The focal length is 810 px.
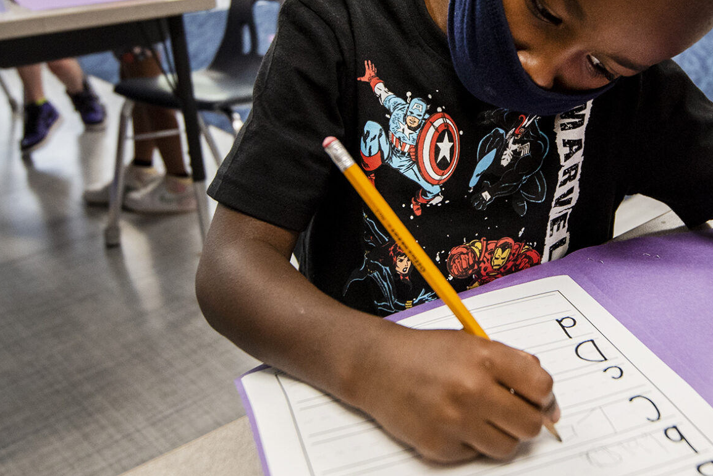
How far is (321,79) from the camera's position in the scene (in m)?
0.66

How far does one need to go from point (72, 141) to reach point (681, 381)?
2955 mm

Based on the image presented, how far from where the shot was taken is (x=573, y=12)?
556mm

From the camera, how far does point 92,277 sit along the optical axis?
2.06 m

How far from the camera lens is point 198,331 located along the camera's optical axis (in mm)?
1803

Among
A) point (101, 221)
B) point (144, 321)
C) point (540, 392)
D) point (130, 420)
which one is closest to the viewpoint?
point (540, 392)

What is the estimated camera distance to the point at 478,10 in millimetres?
621

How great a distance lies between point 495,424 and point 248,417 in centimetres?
13

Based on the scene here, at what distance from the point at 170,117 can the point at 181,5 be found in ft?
2.81

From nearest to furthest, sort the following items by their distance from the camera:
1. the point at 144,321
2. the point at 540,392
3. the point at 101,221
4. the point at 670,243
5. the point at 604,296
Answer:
the point at 540,392, the point at 604,296, the point at 670,243, the point at 144,321, the point at 101,221

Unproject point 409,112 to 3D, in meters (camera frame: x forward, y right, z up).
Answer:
(0.70, 0.05, 0.11)

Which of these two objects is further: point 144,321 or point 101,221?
point 101,221

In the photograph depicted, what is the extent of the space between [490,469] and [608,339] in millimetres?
159

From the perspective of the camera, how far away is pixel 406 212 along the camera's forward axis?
710 mm

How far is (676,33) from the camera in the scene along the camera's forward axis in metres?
0.55

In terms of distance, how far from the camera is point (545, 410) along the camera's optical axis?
1.38 ft

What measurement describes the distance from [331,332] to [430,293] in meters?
0.28

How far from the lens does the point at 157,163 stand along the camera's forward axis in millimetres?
2837

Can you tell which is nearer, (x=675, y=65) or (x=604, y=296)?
(x=604, y=296)

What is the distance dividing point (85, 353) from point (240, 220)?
1.26 meters

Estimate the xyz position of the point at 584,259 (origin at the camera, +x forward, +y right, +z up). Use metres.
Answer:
(0.64, 0.18, -0.02)

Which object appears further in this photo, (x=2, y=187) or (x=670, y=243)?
(x=2, y=187)

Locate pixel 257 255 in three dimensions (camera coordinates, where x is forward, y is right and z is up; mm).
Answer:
(585, -73, -13)
